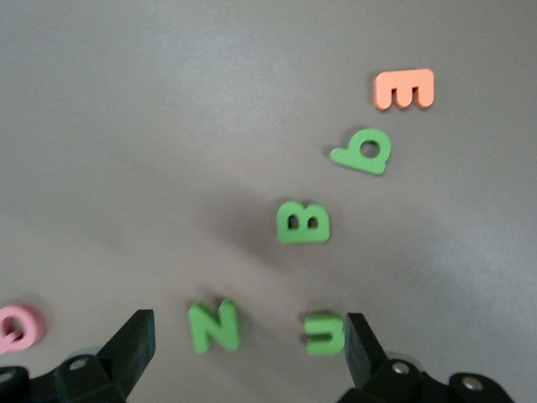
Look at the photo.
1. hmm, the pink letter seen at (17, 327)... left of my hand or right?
left
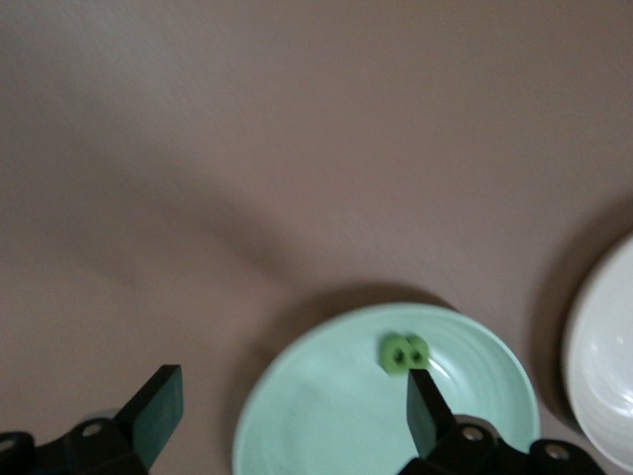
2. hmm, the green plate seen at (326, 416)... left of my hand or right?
right
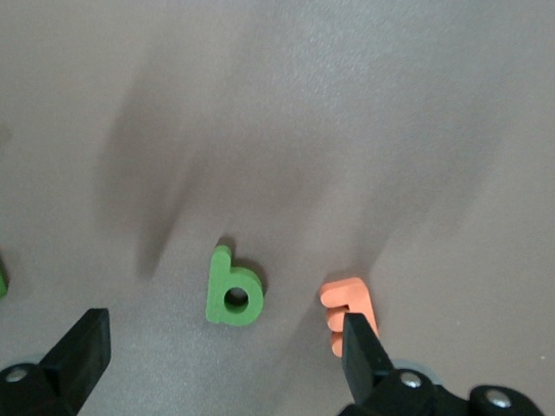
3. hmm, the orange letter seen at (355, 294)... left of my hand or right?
right
